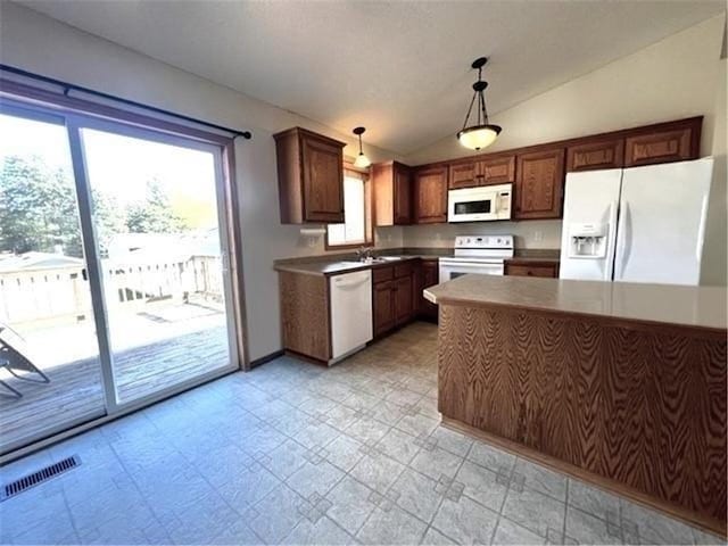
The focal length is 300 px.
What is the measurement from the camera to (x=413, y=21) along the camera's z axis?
2.21m

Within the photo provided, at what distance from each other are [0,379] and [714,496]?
12.8ft

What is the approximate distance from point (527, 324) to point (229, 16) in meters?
2.58

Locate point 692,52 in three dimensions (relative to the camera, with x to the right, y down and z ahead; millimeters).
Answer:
(3230, -2167, 2994)

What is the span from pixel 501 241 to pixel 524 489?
124 inches

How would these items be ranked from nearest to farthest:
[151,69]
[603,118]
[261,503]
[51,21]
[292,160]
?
[261,503]
[51,21]
[151,69]
[292,160]
[603,118]

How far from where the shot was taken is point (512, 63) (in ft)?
9.75

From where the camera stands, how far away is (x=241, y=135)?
2.71 m

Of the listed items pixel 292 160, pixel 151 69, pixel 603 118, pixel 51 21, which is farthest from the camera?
pixel 603 118

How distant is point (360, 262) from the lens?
150 inches

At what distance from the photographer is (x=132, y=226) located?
226 centimetres

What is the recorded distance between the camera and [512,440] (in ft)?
5.81

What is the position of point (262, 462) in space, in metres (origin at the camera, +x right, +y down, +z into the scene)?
(-0.58, 1.08, 1.74)

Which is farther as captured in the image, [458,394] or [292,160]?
[292,160]

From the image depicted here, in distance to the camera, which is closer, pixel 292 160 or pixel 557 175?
pixel 292 160

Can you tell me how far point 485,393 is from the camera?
72.4 inches

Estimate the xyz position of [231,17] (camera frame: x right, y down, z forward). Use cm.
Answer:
(-84, -161, 192)

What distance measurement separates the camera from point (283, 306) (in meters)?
3.19

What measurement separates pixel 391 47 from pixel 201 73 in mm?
1522

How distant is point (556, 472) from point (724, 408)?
0.77m

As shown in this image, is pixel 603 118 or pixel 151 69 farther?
pixel 603 118

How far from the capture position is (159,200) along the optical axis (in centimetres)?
240

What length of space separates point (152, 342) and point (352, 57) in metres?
3.32
